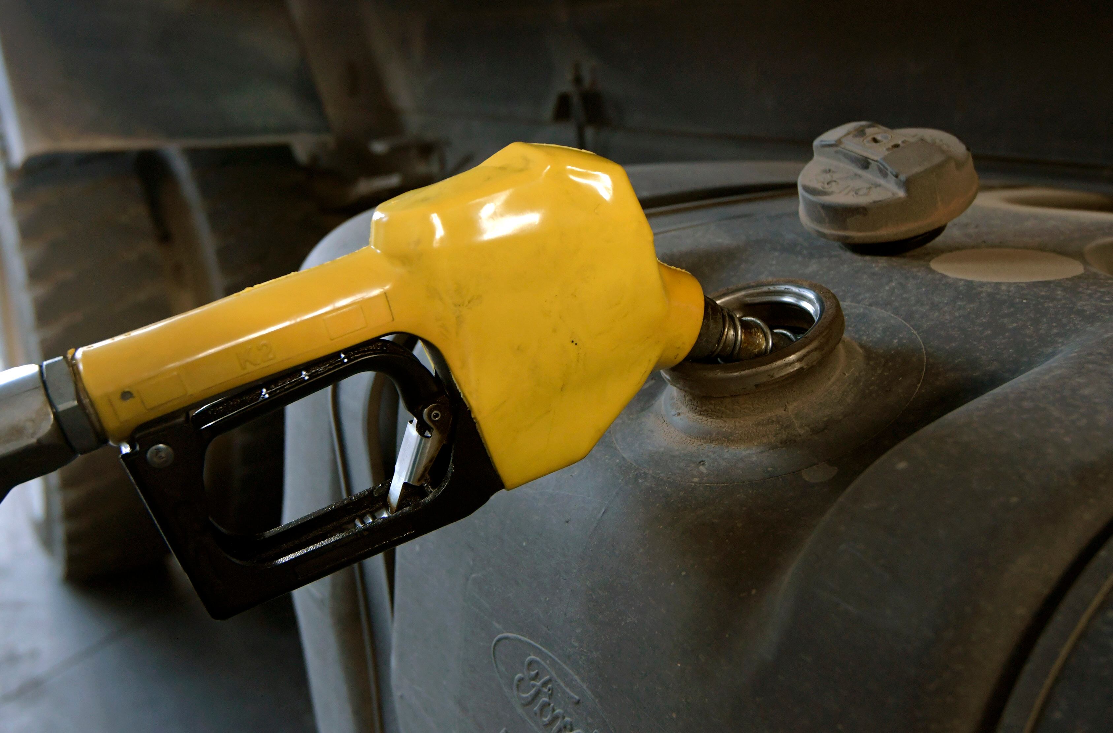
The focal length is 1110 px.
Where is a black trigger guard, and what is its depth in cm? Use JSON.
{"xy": [314, 533], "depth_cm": 50.4}
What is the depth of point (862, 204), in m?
0.641
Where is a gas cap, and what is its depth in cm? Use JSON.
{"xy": [884, 187], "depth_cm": 64.5}
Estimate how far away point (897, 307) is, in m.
0.619
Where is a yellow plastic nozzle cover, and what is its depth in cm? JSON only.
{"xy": [458, 289], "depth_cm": 46.4}
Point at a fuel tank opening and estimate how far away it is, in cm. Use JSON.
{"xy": [759, 338], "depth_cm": 58.1}
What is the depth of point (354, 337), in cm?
46.3
